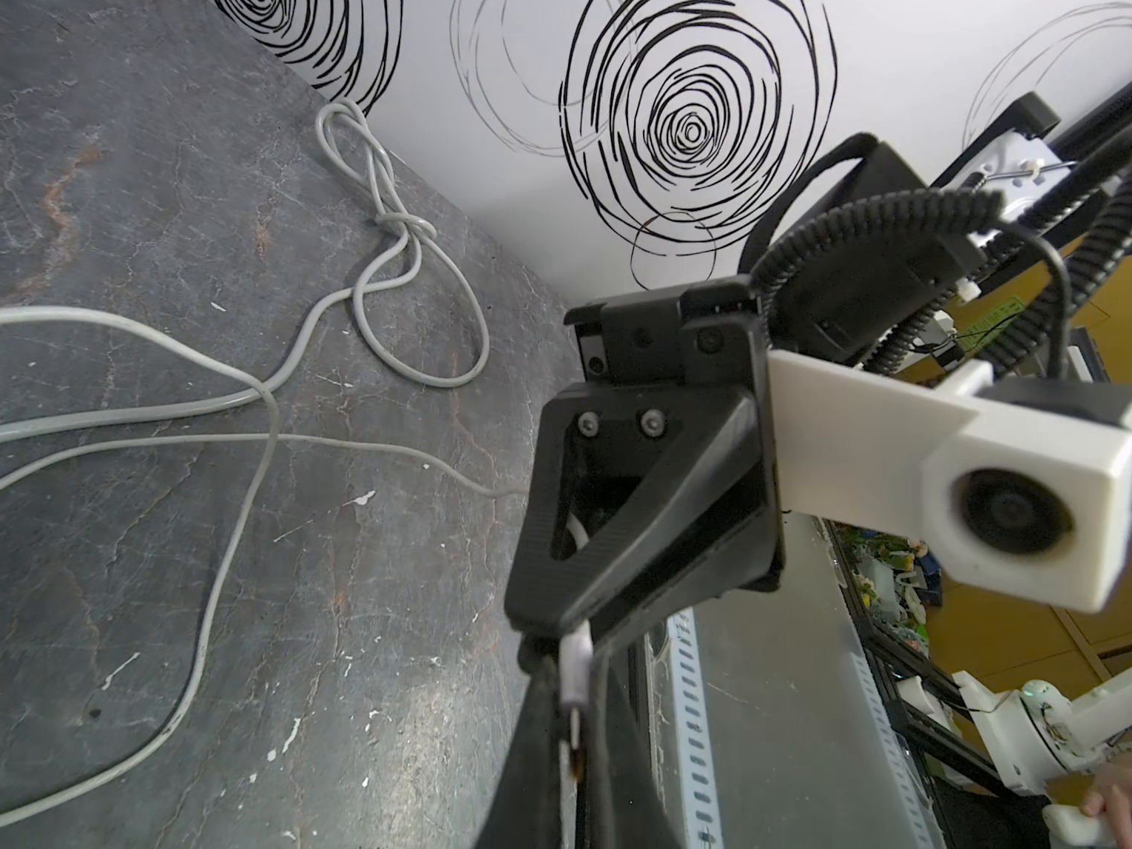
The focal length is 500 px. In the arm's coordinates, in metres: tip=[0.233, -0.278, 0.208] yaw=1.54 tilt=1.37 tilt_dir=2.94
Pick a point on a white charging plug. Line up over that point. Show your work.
White charging plug: pixel (576, 665)
Going straight down, the gripper lands: below the picture
Gap right in the picture: about -0.003 m
Gap up in the picture: about 0.002 m
Picture right, in the arm's axes = (cos(yaw), sin(yaw)) = (cos(1.54), sin(1.54)) = (0.031, 1.000)
Picture up, in the arm's axes = (-sin(yaw), cos(yaw)) = (-1.000, 0.031)
Move = gap right * picture right + gap up * picture up = -0.003 * (0.031, 1.000) + 0.002 * (-1.000, 0.031) = (-0.002, -0.003) m
New position = tip + move = (0.233, -0.278) + (-0.002, -0.003) = (0.231, -0.281) m
Length of the move = sqrt((-0.002)^2 + (-0.003)^2) = 0.004 m
Lined up to begin with (within 0.02 m)? 0.004 < 0.02, so yes
